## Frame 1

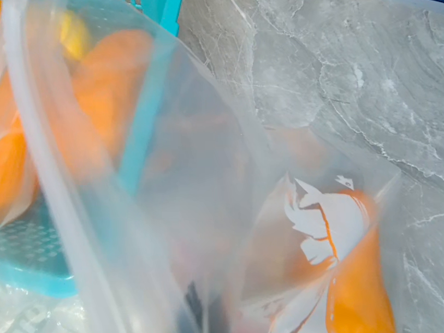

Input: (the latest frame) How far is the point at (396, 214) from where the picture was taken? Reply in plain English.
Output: About 361 millimeters from the camera.
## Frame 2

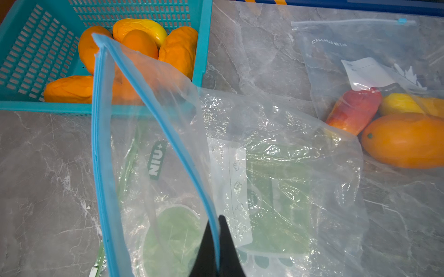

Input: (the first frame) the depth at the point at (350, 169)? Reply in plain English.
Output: Estimated at 366 millimeters.
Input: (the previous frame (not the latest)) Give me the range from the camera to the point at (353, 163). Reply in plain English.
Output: Roughly 368 millimeters from the viewpoint.
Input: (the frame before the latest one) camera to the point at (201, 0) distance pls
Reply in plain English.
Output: Approximately 407 millimeters.
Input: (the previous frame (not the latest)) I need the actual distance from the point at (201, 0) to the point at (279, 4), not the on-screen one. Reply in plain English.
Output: Just about 91 millimeters.
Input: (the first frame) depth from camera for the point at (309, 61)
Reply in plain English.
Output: Its depth is about 391 millimeters.
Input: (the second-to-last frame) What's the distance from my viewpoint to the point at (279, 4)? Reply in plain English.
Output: Somewhere near 404 millimeters.
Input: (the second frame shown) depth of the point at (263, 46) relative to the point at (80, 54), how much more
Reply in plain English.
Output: Approximately 65 millimeters.
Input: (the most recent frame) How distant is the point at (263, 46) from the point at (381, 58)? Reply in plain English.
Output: It comes to 249 millimeters.
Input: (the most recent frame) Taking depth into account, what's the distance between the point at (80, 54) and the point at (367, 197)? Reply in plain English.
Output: That's roughly 554 millimeters.
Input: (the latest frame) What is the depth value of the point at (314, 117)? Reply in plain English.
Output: Its depth is about 299 millimeters.
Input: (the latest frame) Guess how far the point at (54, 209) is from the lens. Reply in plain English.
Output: 273 millimeters from the camera.
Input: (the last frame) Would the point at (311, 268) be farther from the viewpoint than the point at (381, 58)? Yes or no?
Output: no
